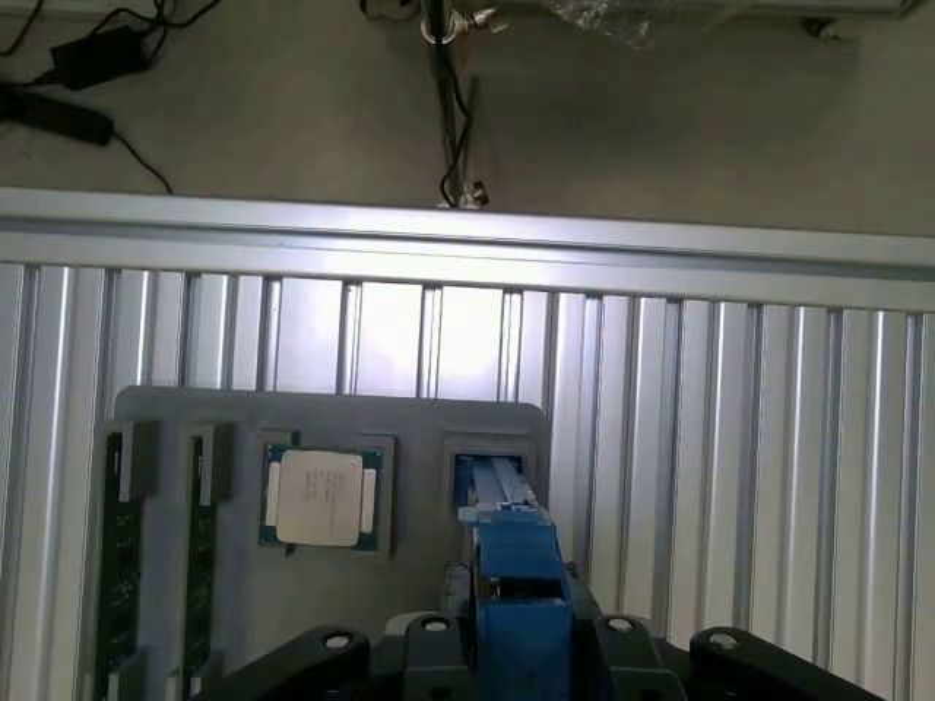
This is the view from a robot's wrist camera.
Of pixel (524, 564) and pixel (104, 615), pixel (524, 564) is higher.
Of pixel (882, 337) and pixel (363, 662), pixel (363, 662) is higher.
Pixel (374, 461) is 0.022m above the table.
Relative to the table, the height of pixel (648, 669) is 0.194m.
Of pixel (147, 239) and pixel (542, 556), pixel (542, 556) is higher.
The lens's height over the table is 0.280m.
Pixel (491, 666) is 0.174m above the table.
